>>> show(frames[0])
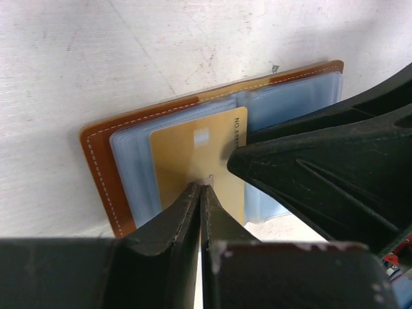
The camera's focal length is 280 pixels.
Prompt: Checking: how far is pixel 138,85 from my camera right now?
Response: It's roughly 4.9 inches from the lens.

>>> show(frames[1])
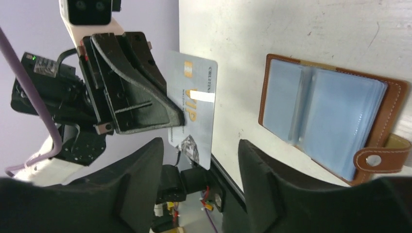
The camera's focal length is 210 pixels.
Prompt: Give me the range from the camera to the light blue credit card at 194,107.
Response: Close to 6.2 inches.

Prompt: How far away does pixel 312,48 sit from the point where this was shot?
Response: 8.9 inches.

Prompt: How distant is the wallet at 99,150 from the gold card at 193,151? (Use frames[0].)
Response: ~1.7 inches

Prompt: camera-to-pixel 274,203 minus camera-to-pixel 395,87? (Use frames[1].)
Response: I'd say -3.3 inches.

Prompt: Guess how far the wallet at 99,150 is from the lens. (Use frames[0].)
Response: About 4.9 inches.

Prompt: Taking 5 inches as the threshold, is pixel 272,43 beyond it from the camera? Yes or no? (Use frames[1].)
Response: yes

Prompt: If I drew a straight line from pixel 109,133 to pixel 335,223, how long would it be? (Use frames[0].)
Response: roughly 4.4 inches

